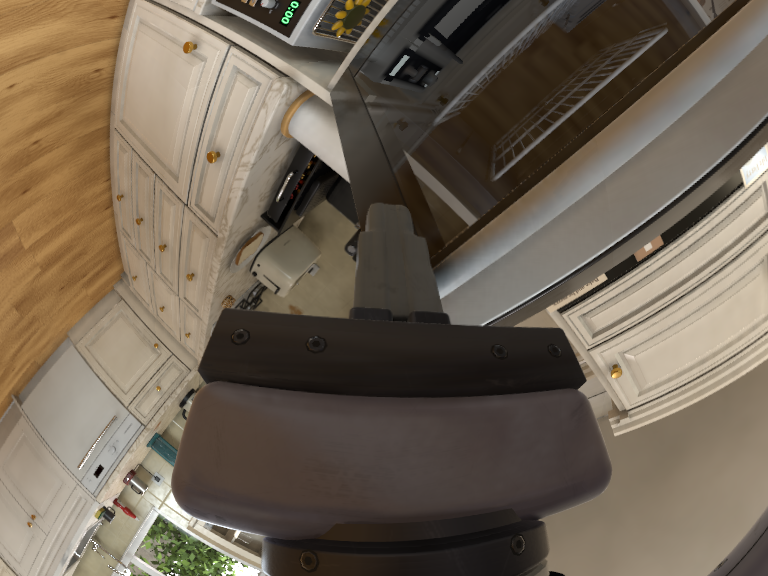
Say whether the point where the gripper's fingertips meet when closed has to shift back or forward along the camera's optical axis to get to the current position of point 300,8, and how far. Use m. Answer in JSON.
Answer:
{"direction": "forward", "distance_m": 0.168}

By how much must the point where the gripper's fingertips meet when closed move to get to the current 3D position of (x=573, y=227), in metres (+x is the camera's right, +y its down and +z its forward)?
(0.088, 0.003, -0.035)

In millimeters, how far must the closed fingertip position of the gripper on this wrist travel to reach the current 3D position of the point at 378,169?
132

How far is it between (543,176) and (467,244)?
0.215ft

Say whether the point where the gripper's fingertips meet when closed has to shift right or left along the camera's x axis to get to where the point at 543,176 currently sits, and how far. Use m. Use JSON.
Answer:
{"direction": "right", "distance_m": 0.082}

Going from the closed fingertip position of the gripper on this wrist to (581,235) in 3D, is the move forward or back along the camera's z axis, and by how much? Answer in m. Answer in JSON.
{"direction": "back", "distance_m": 0.038}

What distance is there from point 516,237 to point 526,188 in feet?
0.188

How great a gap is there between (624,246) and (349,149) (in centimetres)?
29.4

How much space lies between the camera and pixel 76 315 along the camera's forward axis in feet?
3.621

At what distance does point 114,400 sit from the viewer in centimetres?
110.8

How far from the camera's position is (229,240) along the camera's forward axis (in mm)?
717

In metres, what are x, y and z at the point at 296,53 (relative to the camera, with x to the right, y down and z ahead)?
(-0.182, -0.488, 0.453)

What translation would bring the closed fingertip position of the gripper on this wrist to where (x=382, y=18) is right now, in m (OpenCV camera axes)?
(-0.003, -0.390, 0.170)

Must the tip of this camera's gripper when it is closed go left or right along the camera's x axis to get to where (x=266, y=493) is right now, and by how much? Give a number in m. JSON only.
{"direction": "left", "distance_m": 0.020}

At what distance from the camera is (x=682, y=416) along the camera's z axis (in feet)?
2.709

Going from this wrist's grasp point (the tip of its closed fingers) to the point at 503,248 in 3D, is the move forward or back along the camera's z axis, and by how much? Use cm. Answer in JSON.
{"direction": "back", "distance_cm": 4.4}

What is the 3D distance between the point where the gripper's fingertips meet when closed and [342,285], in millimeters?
1378

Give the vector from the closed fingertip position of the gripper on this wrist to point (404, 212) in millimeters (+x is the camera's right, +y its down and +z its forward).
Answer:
(9, -4, -16)

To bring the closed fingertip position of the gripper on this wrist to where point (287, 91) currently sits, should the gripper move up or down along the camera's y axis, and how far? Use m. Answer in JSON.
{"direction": "up", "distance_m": 0.313}

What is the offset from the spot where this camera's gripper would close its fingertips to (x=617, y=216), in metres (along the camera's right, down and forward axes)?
(0.102, 0.000, -0.053)
